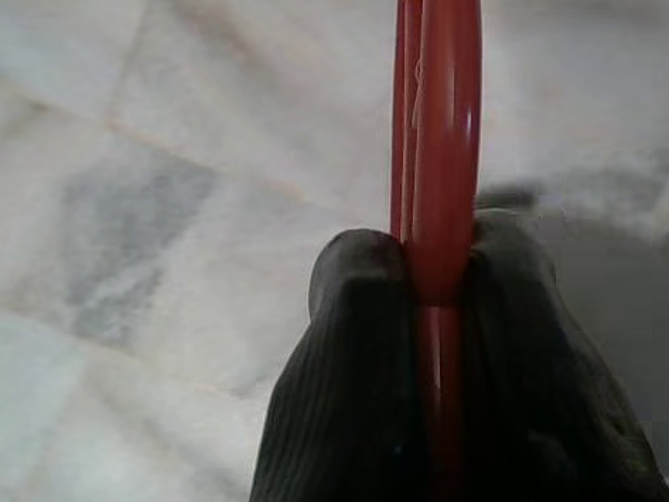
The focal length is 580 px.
[request] If you measured from the camera, would the spot at x=135, y=10 or the spot at x=105, y=473 be closer? Reply in plain English.
[reply] It's the spot at x=135, y=10.
[request] Of the spot at x=2, y=248 and the spot at x=514, y=307, which is a longer way from the camera? Reply in plain English.
[reply] It would be the spot at x=2, y=248.
[request] depth of the spot at x=136, y=204
Reply in plain English.
[reply] 27 inches.
[request] Checking: how far is the spot at x=72, y=62 from my camera right now? Reply in plain English.
[reply] The spot at x=72, y=62 sits about 26 inches away.
